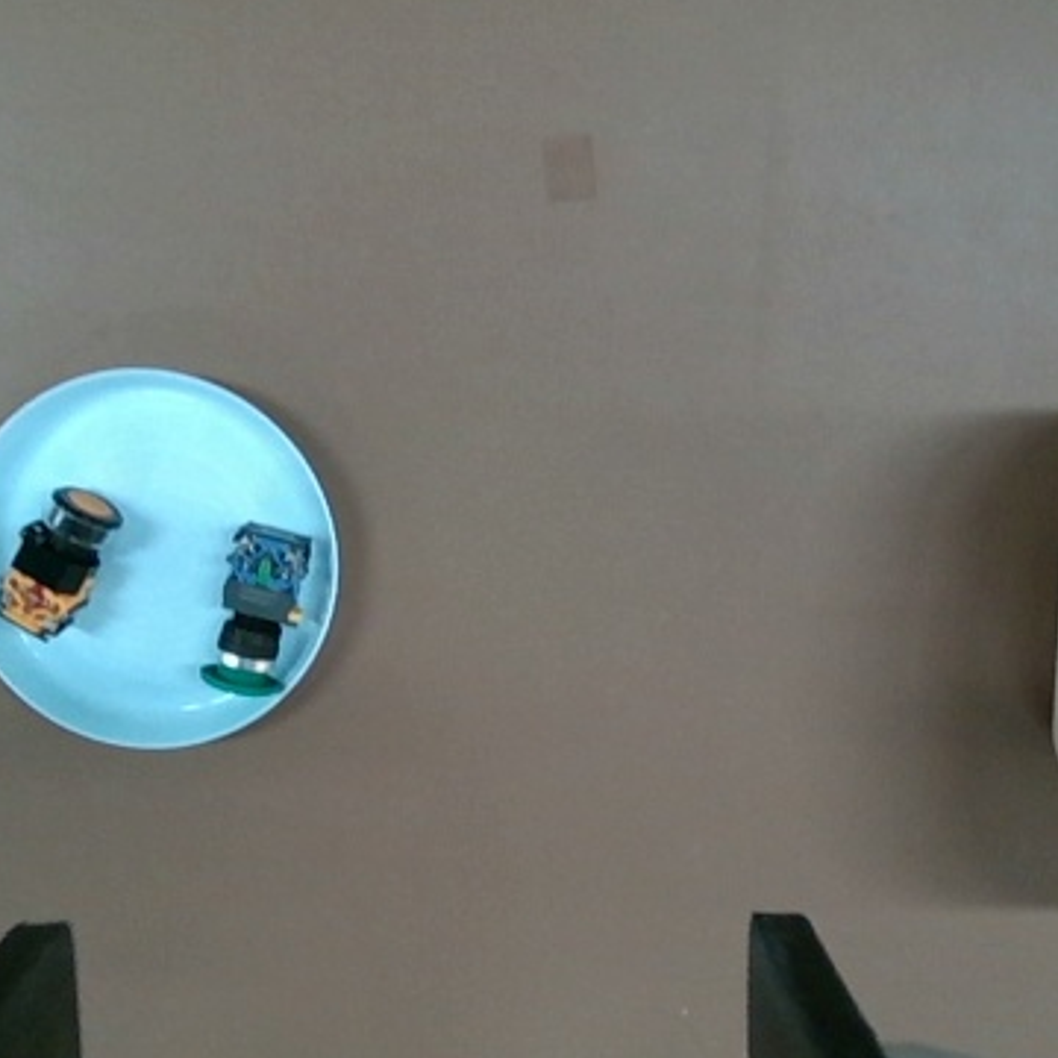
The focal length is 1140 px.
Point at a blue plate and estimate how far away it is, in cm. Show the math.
Position in the image: (177, 451)
Endpoints: (145, 371), (145, 747)
Apparent size = 747 - 371 = 376 px
Actual size: about 18.3 cm
Depth = focal length * actual size / apparent size = 1140 * 18.3 / 376 = 55.5 cm
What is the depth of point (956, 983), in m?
0.590
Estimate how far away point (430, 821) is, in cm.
57.9
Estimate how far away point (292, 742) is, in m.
0.574
